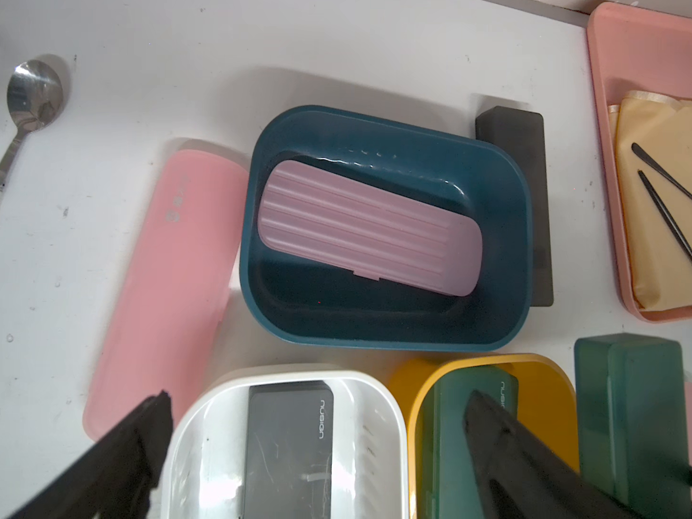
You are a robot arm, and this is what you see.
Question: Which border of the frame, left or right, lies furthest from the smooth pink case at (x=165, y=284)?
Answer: right

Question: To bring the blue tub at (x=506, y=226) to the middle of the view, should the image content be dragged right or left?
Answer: left

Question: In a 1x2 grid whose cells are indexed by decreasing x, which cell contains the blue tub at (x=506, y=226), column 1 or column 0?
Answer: column 0

